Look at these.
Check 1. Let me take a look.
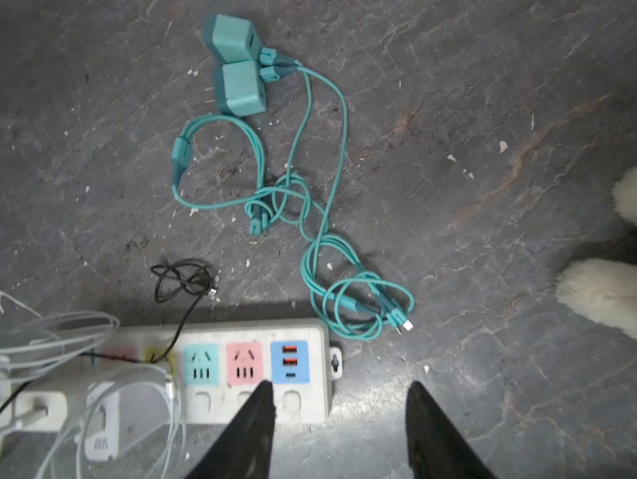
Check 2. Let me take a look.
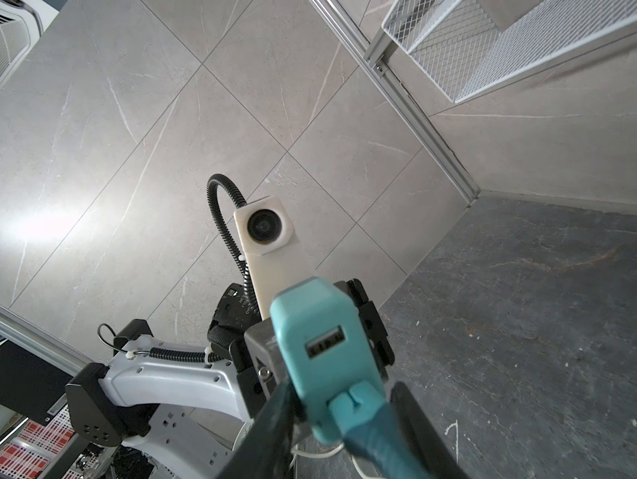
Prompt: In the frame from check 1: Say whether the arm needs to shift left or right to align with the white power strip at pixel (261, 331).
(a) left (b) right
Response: a

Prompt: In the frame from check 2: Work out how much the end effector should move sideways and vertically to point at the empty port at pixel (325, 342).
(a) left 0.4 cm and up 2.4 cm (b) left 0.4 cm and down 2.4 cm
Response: a

